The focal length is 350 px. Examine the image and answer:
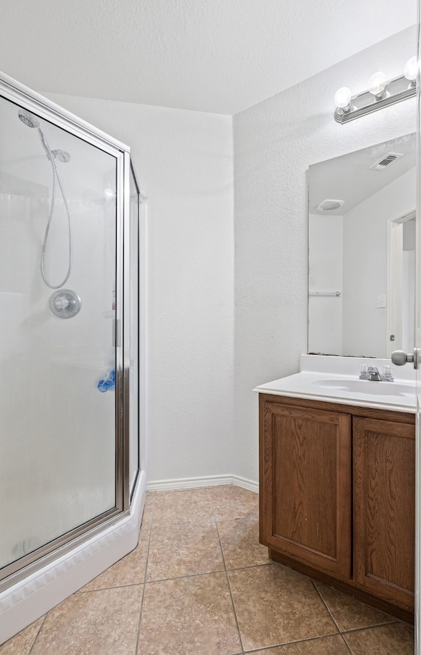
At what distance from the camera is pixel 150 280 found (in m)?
2.33

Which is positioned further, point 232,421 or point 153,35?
point 232,421

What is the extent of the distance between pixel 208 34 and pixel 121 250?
46.2 inches

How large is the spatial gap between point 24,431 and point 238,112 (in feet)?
7.59

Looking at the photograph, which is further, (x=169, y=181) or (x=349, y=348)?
(x=169, y=181)

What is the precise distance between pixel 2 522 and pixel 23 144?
1440 mm

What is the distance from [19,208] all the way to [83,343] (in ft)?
2.02

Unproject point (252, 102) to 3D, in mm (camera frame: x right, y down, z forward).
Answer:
(274, -1459, 2290)

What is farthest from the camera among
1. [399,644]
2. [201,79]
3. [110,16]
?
[201,79]

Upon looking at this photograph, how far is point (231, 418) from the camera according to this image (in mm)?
2424

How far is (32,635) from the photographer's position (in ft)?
3.96

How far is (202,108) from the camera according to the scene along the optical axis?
236 cm

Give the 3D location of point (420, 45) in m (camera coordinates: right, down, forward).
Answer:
(0.49, -0.66, 0.83)

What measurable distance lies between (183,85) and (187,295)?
1273mm

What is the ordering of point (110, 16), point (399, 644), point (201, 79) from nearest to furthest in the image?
point (399, 644)
point (110, 16)
point (201, 79)

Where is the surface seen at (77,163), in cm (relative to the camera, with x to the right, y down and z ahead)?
(-60, -74, 160)

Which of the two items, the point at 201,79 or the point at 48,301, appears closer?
the point at 48,301

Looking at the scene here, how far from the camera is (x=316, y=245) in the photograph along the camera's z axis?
6.64ft

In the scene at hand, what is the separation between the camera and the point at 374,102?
5.79 feet

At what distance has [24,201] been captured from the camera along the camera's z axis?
1420 mm

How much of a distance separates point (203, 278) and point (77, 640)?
75.2 inches

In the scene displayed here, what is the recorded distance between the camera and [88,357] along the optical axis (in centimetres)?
165

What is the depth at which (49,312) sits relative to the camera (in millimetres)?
1516
